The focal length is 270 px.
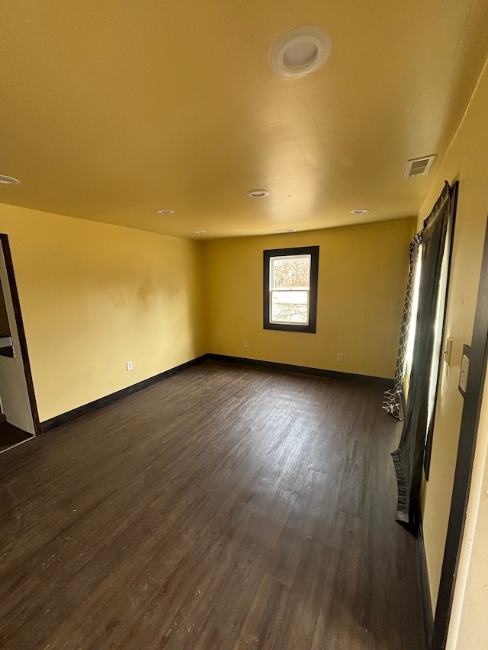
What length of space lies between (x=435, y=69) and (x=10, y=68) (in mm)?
1497

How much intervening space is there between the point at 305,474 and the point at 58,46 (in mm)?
2774

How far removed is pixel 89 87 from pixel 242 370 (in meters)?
4.25

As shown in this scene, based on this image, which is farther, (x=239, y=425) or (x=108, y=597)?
(x=239, y=425)

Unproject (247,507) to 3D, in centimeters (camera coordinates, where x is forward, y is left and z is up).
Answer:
(191, -2, -131)

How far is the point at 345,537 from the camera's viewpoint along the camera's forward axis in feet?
5.48

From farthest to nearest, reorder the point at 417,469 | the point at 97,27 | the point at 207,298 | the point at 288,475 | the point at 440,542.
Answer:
the point at 207,298 → the point at 288,475 → the point at 417,469 → the point at 440,542 → the point at 97,27

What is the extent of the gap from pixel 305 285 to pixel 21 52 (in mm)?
3988

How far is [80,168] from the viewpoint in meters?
1.71

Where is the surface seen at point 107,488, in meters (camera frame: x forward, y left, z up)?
(2.12, 1.09, -1.30)

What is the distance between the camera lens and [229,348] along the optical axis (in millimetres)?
5312

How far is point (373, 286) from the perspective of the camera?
152 inches

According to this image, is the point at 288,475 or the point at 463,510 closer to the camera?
the point at 463,510

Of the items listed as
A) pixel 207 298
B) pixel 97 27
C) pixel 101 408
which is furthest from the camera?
pixel 207 298

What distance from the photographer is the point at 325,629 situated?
4.03 ft

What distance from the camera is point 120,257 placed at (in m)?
3.63

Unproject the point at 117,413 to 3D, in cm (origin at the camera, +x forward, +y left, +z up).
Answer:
(333, 159, -111)

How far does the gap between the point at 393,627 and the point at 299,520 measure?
0.65m

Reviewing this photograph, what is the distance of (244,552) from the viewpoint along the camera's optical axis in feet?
5.21

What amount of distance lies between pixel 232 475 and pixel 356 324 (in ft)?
9.46

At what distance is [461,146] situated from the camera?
129cm

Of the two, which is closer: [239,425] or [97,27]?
[97,27]

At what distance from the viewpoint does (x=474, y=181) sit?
107 cm
